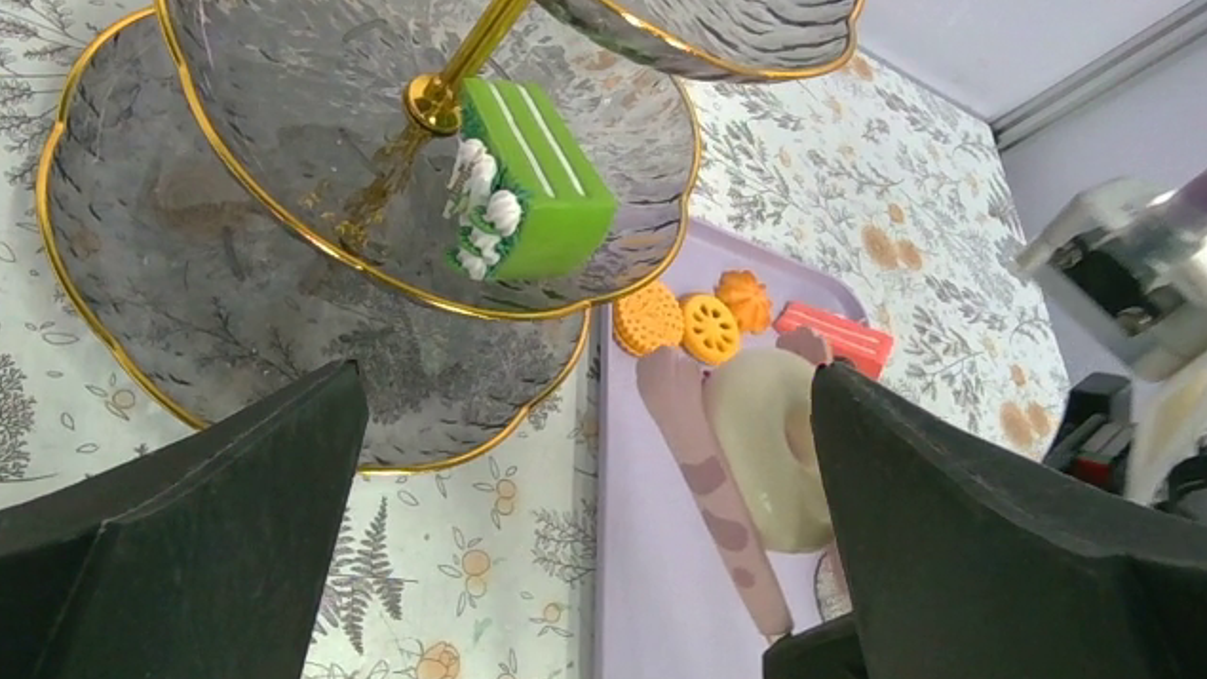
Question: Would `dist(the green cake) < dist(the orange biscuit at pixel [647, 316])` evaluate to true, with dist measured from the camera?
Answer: yes

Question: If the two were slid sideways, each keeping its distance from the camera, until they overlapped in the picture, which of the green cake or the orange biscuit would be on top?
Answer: the green cake

